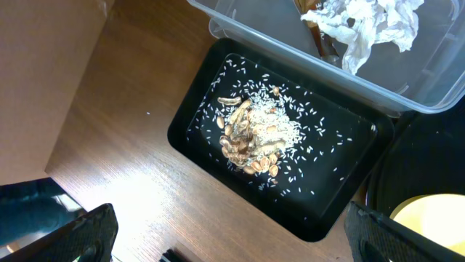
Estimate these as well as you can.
How far is the black tray at (306, 210) laterally from where the fingertips are (m)? Answer: right 0.106
Forward distance along the tool axis, fingertips to the black tray at (306, 210) (m)? Answer: 0.185
